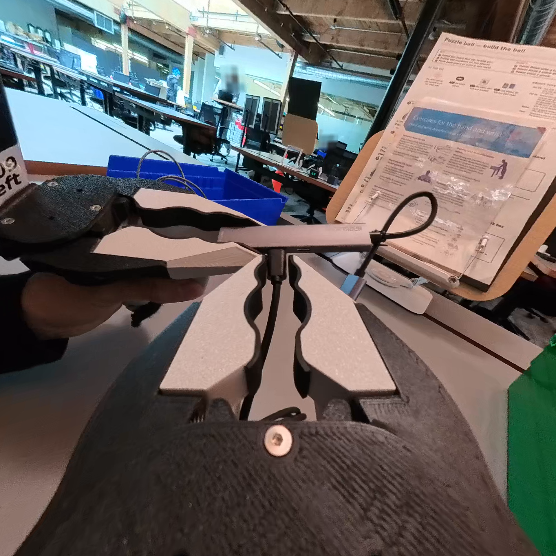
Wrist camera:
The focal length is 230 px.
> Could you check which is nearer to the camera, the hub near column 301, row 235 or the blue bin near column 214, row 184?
The hub.
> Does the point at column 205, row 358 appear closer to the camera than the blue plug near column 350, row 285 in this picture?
Yes.
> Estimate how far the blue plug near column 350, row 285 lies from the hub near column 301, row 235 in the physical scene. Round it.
0.05 m.
